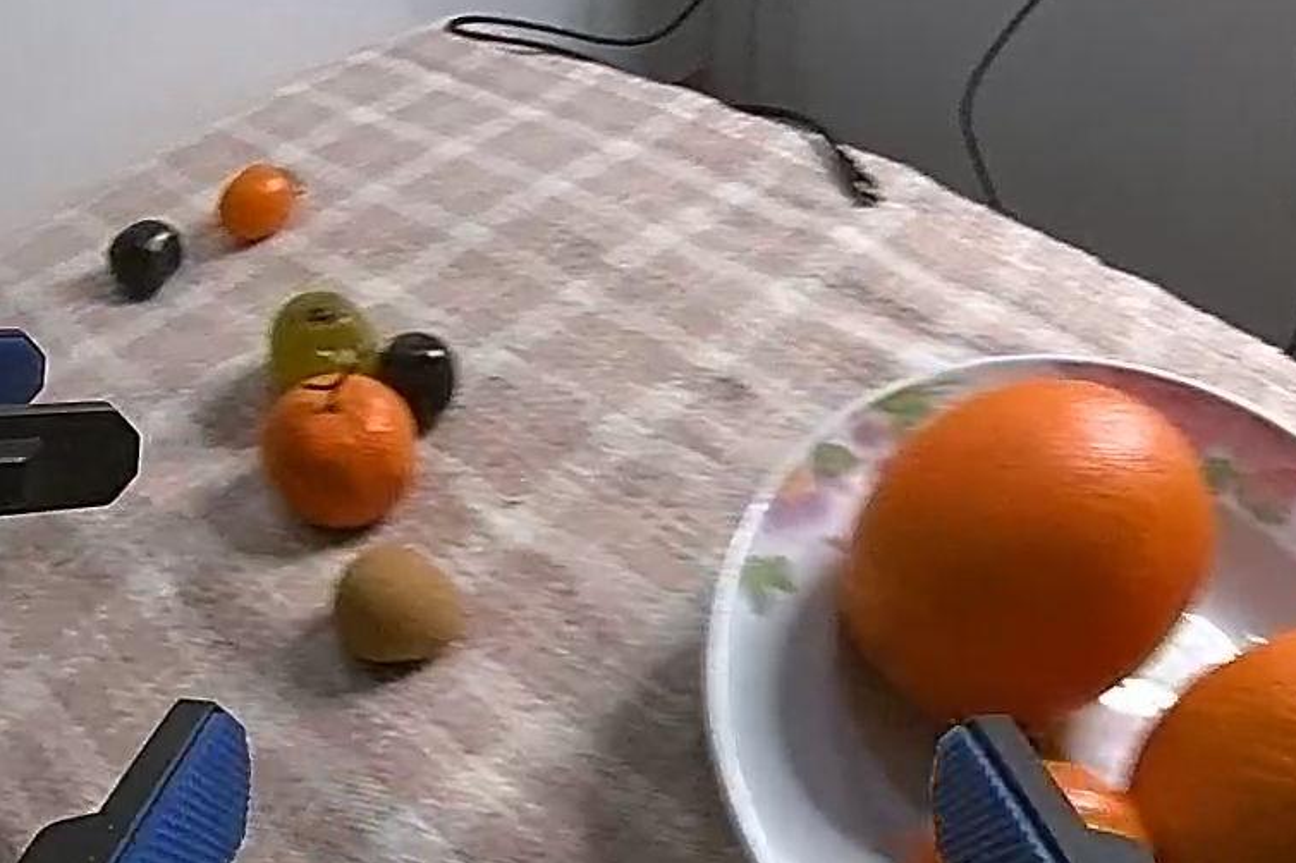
Reading the picture as a north-up map, is the green apple further north than the kiwi? yes
Compared with the spot now at the image centre, does the kiwi slip out of the picture earlier or later when the camera turns left? later
First claim: the kiwi is nearer the camera than the tiny mandarin at (255, 201). Second claim: the tiny mandarin at (255, 201) is nearer the camera than the kiwi. Which is true, the first claim or the second claim? the first claim
In a depth map where nearer surfaces are rendered brighter, which of the tiny mandarin at (255, 201) or the kiwi would appear darker? the tiny mandarin
